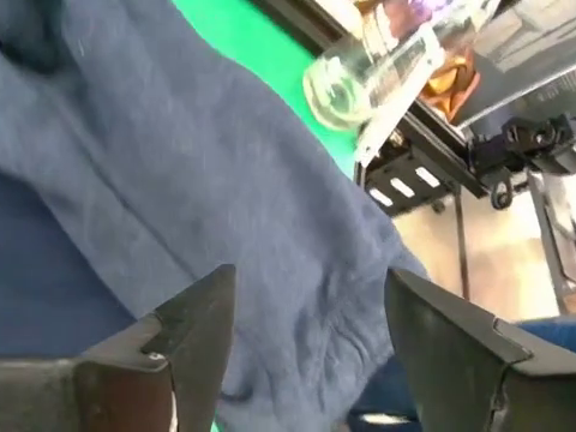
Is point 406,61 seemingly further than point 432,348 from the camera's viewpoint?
Yes

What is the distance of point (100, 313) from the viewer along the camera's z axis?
224 millimetres

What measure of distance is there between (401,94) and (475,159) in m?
0.248

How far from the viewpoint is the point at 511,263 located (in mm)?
2672

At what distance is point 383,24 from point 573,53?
923mm

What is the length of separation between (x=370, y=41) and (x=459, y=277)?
2082 millimetres

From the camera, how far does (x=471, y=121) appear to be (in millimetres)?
1111

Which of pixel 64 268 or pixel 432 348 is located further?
pixel 64 268

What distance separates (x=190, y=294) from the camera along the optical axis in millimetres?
83

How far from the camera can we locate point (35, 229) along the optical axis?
0.216m

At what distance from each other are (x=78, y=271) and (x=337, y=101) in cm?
30.4

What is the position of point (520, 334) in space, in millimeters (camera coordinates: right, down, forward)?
(40, 20, 68)

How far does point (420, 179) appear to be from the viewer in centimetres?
60.3

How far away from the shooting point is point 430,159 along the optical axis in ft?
1.881

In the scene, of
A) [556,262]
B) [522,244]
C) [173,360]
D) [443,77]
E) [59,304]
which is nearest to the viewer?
[173,360]

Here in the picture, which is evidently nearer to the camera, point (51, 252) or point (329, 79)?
point (51, 252)

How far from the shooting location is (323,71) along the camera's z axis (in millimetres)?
412

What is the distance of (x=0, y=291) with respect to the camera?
0.198 meters

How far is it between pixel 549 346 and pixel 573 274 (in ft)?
8.161

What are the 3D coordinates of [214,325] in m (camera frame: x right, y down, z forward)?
(-0.014, 0.020, 0.071)

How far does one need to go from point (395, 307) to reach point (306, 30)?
0.433 metres

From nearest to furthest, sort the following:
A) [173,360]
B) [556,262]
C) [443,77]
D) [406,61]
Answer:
[173,360] → [406,61] → [443,77] → [556,262]

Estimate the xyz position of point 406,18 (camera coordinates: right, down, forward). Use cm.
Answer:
(11.0, -18.5, 36.7)
